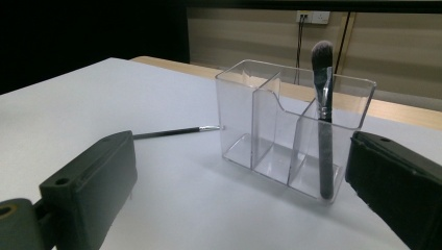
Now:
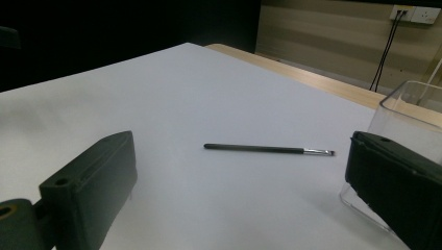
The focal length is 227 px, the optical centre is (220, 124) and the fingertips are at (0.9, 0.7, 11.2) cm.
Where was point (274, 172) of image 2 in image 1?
[174, 148]
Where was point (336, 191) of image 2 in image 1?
[219, 152]
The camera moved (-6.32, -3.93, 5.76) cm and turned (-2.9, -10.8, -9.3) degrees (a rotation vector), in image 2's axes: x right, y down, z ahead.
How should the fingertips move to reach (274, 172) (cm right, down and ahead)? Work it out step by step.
Match in image 1: (174, 148)
Lens distortion: small
Without the rotation = (174, 148) rotated by (2.9, 10.8, 9.3) degrees = (215, 132)
Shift in x = 215 - 274 = -59 px
Pixels from centre = 215 - 220 = -5 px
Depth = (focal length * move right - pixels from centre * move ahead) / shift = (227 * (-6.32) - (-5) * 5.76) / (-59) = (-1434.64 - (-28.8)) / (-59) = -1405.84 / (-59) = 23.8 cm
Right of the camera = (x - centre x) * depth / focal length = (274 - 220) * 23.8 / 227 = 5.7 cm
Down from the camera = (y - centre y) * depth / focal length = (172 - 124) * 23.8 / 227 = 5.0 cm
From the fingertips = (right, down, depth) - fingertips = (5.7, 5.0, 23.8) - (0.9, 0.7, 11.2) = (4.8, 4.3, 12.6) cm
Would the fingertips close on that exact spot? no
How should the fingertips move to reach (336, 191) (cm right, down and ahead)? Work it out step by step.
Match in image 1: (219, 152)
Lens distortion: small
Without the rotation = (219, 152) rotated by (2.9, 10.8, 9.3) degrees = (258, 144)
Shift in x = 258 - 336 = -78 px
Pixels from centre = 258 - 220 = 38 px
Depth = (focal length * move right - pixels from centre * move ahead) / shift = (227 * (-6.32) - 38 * 5.76) / (-78) = (-1434.64 - 218.88) / (-78) = -1653.52 / (-78) = 21.2 cm
Right of the camera = (x - centre x) * depth / focal length = (336 - 220) * 21.2 / 227 = 10.8 cm
Down from the camera = (y - centre y) * depth / focal length = (191 - 124) * 21.2 / 227 = 6.3 cm
From the fingertips = (right, down, depth) - fingertips = (10.8, 6.3, 21.2) - (0.9, 0.7, 11.2) = (9.9, 5.6, 10.0) cm
Would the fingertips close on that exact spot? no
